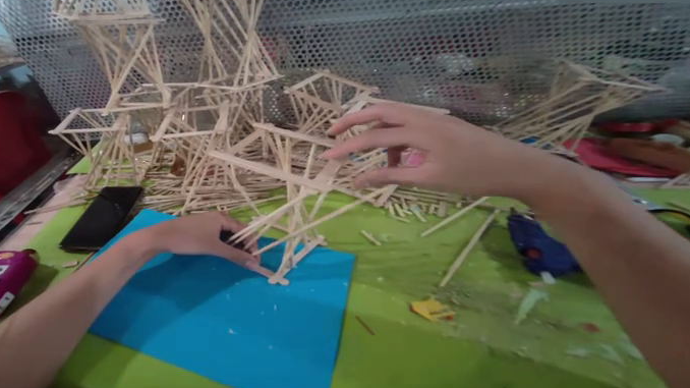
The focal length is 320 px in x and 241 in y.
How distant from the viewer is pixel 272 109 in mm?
656

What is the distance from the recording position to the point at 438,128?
0.914 ft

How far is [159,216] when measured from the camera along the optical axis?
40.6cm

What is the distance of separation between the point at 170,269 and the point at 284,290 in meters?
0.14

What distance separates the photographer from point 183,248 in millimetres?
315

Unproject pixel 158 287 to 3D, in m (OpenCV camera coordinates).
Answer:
(-0.198, 0.140, 0.309)

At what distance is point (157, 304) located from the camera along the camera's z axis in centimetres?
29.1

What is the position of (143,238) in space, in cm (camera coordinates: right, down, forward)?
(-20.5, 6.3, 29.0)

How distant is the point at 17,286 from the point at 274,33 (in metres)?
0.65

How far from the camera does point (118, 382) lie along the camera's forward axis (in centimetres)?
22.5

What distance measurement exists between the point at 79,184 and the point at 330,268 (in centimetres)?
45.4

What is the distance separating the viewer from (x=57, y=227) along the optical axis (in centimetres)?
35.3

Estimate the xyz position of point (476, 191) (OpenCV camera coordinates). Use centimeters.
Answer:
(8.8, -0.2, 29.0)

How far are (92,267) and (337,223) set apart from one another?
312mm

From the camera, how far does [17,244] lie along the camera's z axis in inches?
12.47

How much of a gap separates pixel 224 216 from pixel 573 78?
0.58 meters

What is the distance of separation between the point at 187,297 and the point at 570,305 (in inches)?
14.86

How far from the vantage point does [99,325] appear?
255 millimetres
